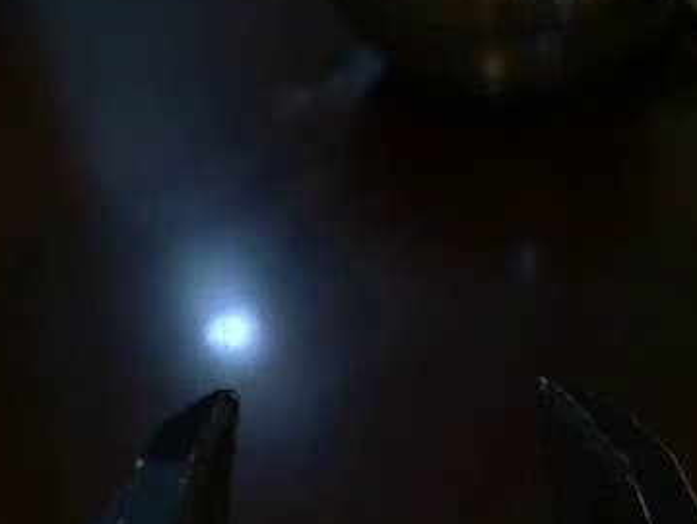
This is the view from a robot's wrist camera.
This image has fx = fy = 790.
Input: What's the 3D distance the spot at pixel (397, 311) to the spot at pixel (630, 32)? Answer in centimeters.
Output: 16
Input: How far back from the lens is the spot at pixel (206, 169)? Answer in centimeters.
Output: 33
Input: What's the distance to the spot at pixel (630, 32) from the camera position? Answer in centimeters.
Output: 32
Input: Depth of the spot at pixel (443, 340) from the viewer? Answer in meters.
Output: 0.24
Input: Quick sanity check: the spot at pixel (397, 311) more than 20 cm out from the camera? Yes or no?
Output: yes
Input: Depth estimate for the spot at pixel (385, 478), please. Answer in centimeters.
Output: 20
